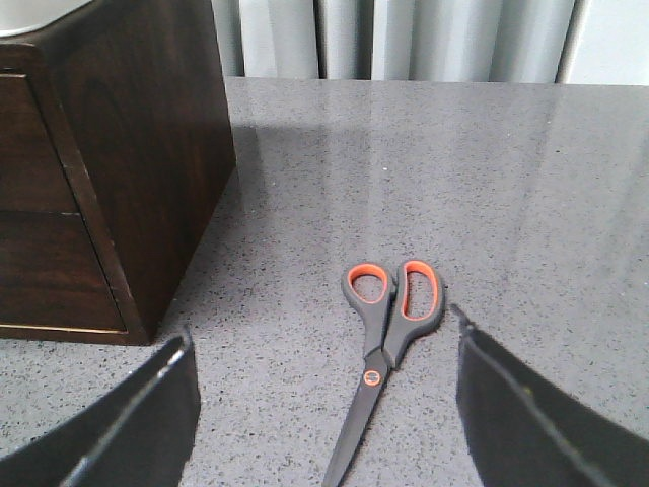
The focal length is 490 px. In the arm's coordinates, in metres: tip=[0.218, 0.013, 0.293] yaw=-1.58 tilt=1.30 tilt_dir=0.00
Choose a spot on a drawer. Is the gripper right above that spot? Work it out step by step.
Drawer: pixel (32, 180)
Spot straight below the gripper: below the picture
Offset right in the picture ≈ -0.154 m
Offset up in the picture ≈ 0.158 m
Picture right, in the arm's axes = (cos(yaw), sin(yaw)) = (cos(-1.58), sin(-1.58)) = (-0.009, -1.000)
Picture up, in the arm's axes = (-sin(yaw), cos(yaw)) = (1.000, -0.009)
Move = offset right · picture right + offset up · picture up = -0.154 · (-0.009, -1.000) + 0.158 · (1.000, -0.009) = (0.159, 0.153) m
New position = tip + move = (0.218, 0.013) + (0.159, 0.153) = (0.377, 0.166) m
Distance to move = √(0.159² + 0.153²) = 0.221 m
Lined up (within 0.02 m)? 0.221 ≥ 0.02, so no
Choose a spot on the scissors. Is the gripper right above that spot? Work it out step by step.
Scissors: pixel (390, 334)
Spot straight below the gripper: below the picture
Offset right in the picture ≈ 0.037 m
Offset up in the picture ≈ 0.155 m
Picture right, in the arm's axes = (cos(yaw), sin(yaw)) = (cos(-1.58), sin(-1.58)) = (-0.009, -1.000)
Picture up, in the arm's axes = (-sin(yaw), cos(yaw)) = (1.000, -0.009)
Move = offset right · picture right + offset up · picture up = 0.037 · (-0.009, -1.000) + 0.155 · (1.000, -0.009) = (0.155, -0.038) m
New position = tip + move = (0.218, 0.013) + (0.155, -0.038) = (0.373, -0.025) m
Distance to move = √(0.155² + (-0.038)²) = 0.160 m
Lined up (within 0.02 m)? 0.160 ≥ 0.02, so no
